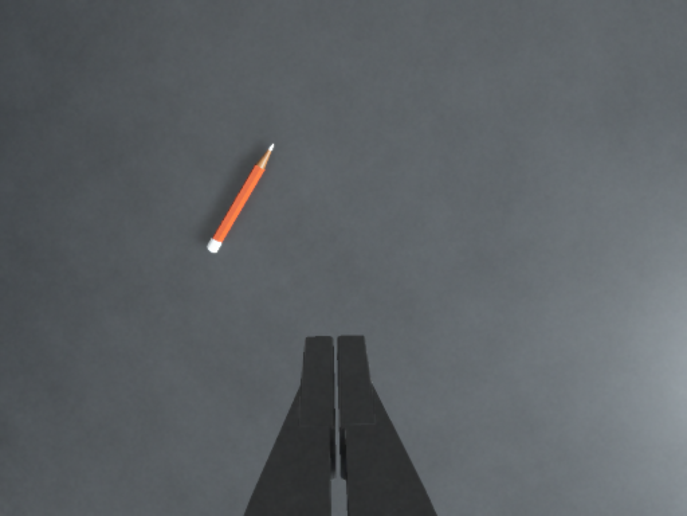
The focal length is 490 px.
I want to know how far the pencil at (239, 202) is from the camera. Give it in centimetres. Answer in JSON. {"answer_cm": 40}
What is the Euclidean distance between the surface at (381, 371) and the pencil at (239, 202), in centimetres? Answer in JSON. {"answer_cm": 18}
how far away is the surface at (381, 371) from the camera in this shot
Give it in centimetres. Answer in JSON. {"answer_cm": 41}
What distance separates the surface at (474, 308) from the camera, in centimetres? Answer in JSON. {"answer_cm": 39}
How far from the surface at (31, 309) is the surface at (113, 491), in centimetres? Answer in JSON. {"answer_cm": 19}
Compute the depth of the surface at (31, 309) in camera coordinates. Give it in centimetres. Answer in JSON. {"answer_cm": 47}
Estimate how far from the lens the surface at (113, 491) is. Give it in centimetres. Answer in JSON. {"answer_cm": 48}
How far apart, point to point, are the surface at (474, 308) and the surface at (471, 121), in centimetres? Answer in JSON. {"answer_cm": 14}
